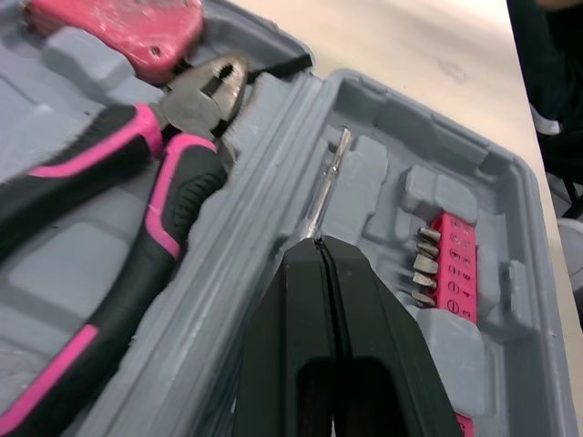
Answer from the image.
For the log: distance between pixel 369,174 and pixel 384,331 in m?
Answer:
I get 0.095 m.
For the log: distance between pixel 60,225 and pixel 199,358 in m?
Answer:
I get 0.061 m.
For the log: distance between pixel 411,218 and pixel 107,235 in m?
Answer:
I get 0.119 m.
